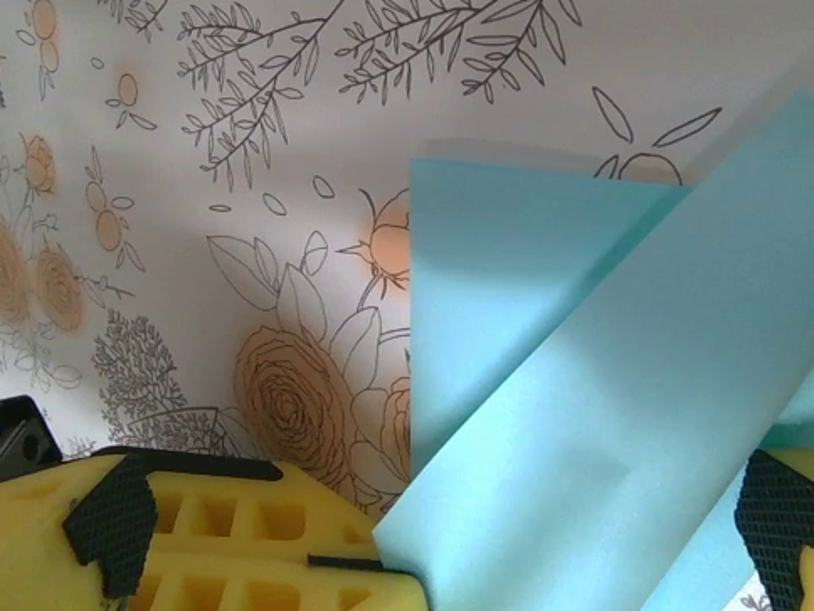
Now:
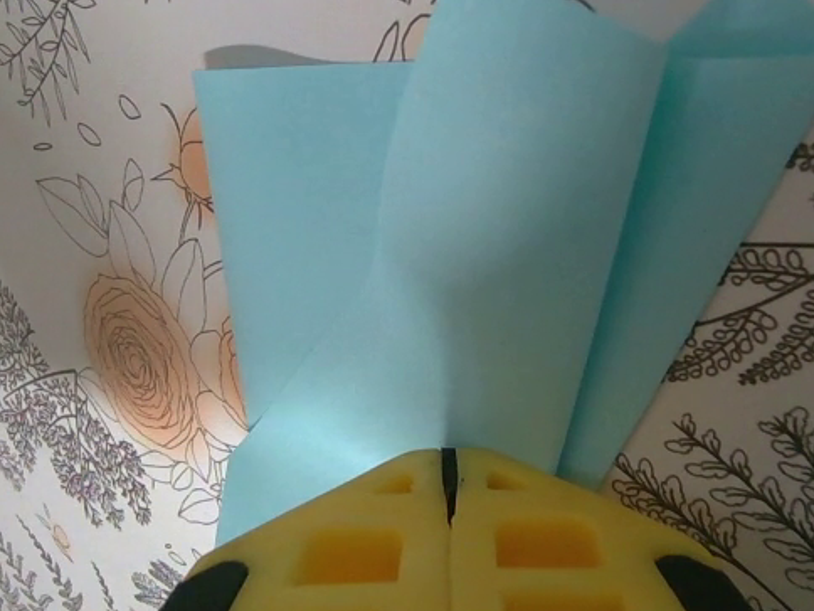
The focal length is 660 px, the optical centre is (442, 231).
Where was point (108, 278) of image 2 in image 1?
[271, 330]
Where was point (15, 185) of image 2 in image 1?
[182, 238]
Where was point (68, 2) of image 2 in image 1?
[273, 91]
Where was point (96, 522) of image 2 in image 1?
hidden
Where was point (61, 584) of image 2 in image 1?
hidden
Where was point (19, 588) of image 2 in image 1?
hidden
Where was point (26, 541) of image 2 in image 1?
hidden
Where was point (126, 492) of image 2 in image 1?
hidden
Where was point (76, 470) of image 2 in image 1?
hidden
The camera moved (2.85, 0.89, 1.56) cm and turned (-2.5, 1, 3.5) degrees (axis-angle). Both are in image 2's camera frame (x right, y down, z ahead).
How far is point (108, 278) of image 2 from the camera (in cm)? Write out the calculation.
In image 1: (271, 330)
Lens distortion: small
Without the rotation = (271, 330) rotated by (2.5, -1, -3.5) degrees = (265, 312)
Disparity in x = 265 - 108 = 157 px
Pixels from centre = 265 - 442 = -177 px
Depth = (focal length * move right - pixels from centre * move ahead) / disparity = (660 * 2.85 - (-177) * 1.56) / 157 = (1881 - (-276.12)) / 157 = 2157.12 / 157 = 13.7 cm
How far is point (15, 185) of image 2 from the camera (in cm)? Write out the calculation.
In image 1: (182, 238)
Lens distortion: small
Without the rotation = (182, 238) rotated by (2.5, -1, -3.5) degrees = (169, 225)
Disparity in x = 169 - 15 = 154 px
Pixels from centre = 169 - 442 = -273 px
Depth = (focal length * move right - pixels from centre * move ahead) / disparity = (660 * 2.85 - (-273) * 1.56) / 154 = (1881 - (-425.88)) / 154 = 2306.88 / 154 = 15.0 cm
